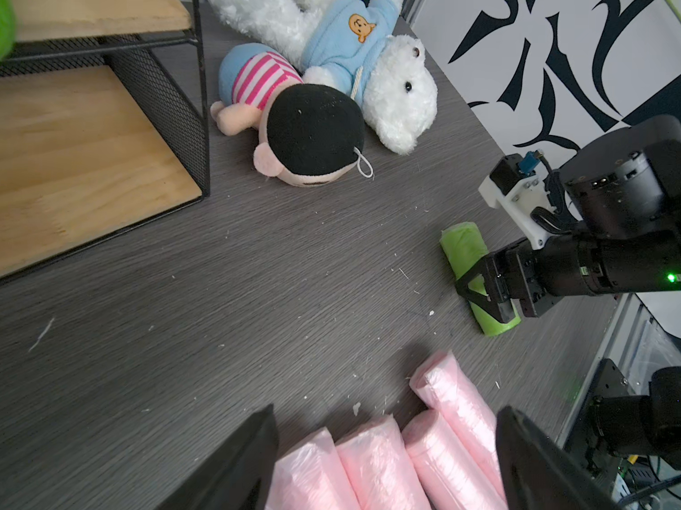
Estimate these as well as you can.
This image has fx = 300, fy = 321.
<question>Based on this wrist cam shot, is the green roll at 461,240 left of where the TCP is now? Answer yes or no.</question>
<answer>No.</answer>
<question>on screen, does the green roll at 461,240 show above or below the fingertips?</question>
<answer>Above.</answer>
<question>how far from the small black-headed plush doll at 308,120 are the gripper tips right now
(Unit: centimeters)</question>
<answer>26.3 centimeters.</answer>
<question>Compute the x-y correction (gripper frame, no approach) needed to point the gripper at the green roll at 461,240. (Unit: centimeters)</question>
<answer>10.2 centimeters to the right; 6.5 centimeters down.</answer>
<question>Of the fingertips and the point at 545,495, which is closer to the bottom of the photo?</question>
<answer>The point at 545,495.</answer>
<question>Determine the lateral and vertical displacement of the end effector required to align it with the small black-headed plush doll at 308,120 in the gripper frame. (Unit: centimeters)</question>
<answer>6.8 centimeters to the left; 6.9 centimeters up.</answer>
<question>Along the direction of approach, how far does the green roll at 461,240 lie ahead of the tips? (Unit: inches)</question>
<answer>11.4 inches.</answer>
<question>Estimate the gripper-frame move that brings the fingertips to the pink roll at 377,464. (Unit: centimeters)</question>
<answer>0.3 centimeters to the left; 14.9 centimeters down; 7.7 centimeters forward.</answer>
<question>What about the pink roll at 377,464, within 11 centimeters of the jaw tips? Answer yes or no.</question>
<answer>No.</answer>
